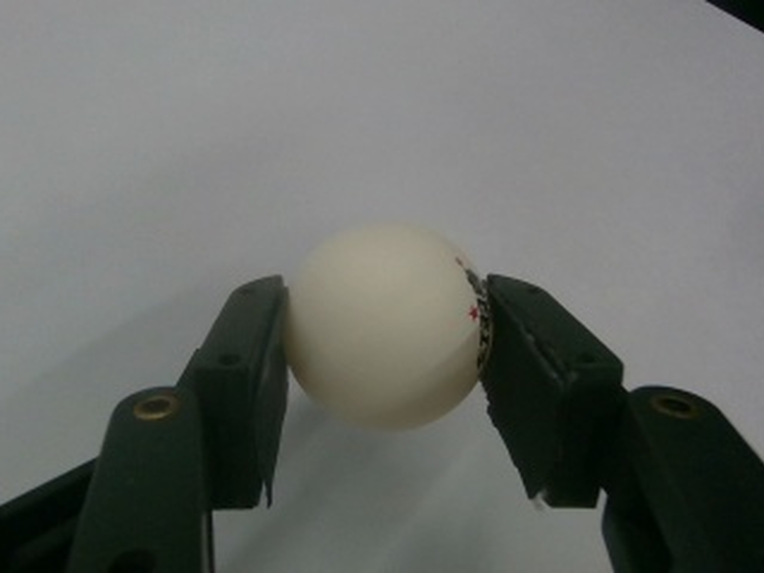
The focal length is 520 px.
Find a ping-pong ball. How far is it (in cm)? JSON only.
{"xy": [387, 325], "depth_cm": 7.2}
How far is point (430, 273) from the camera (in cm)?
7.5
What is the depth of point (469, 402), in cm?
14.7
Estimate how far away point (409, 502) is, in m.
0.13
